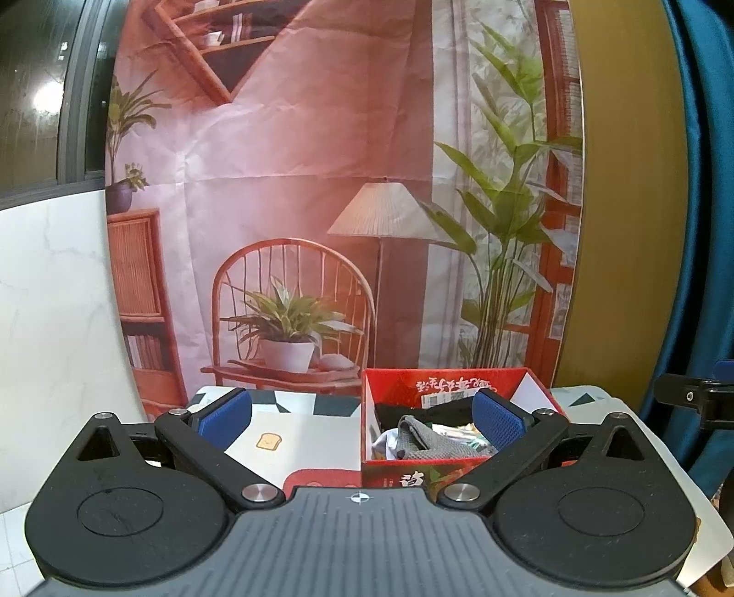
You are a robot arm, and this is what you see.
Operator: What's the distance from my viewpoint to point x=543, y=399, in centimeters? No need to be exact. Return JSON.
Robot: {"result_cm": 50}
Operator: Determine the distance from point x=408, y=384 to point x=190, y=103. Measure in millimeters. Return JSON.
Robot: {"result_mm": 800}
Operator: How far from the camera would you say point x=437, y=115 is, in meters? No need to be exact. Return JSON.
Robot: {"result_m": 0.65}
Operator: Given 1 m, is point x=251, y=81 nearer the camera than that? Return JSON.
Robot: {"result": true}
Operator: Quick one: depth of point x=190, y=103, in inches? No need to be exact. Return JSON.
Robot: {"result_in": 25}
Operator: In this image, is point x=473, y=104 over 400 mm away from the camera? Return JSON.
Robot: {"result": true}
